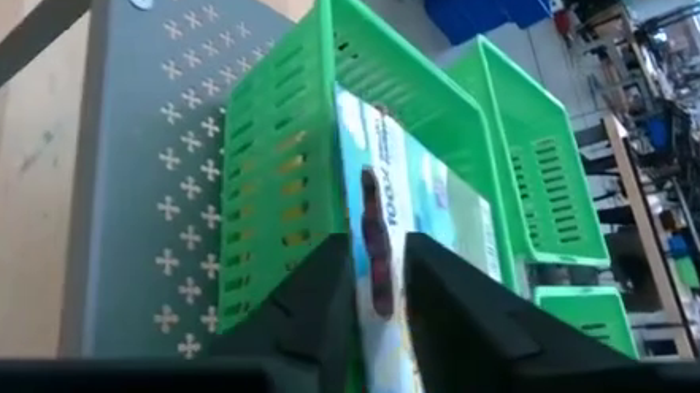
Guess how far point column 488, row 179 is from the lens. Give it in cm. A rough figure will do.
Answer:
20 cm
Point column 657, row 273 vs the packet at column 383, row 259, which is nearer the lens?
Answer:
the packet at column 383, row 259
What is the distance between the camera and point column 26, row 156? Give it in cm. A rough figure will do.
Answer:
27 cm
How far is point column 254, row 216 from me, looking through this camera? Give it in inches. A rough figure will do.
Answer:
6 in
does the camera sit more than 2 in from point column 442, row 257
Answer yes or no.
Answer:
yes
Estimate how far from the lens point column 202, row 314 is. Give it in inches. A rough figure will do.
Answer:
6 in
